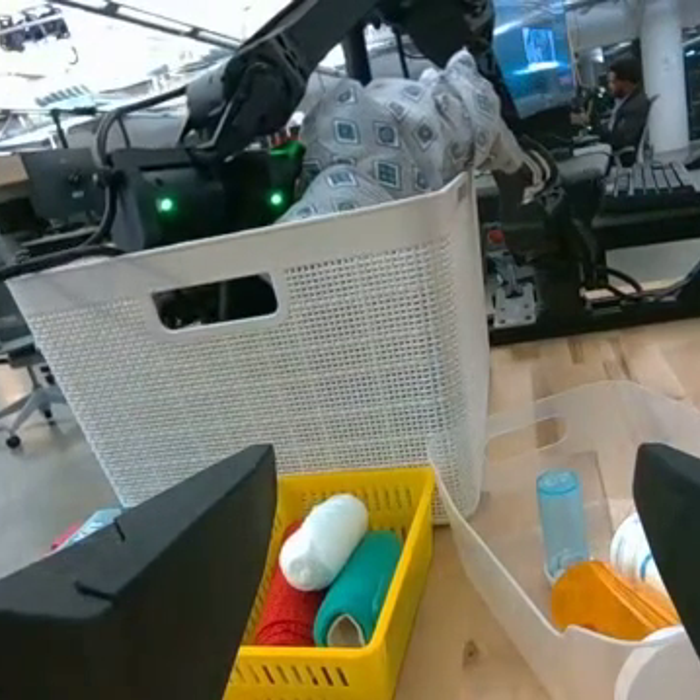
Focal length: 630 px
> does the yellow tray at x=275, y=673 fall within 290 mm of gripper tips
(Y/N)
Y
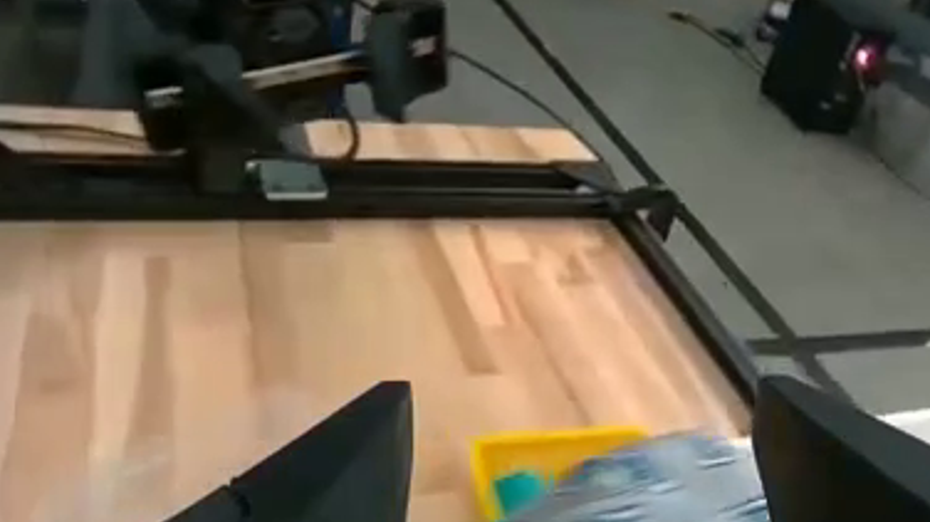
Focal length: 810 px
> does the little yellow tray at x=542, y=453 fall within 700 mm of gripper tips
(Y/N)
Y
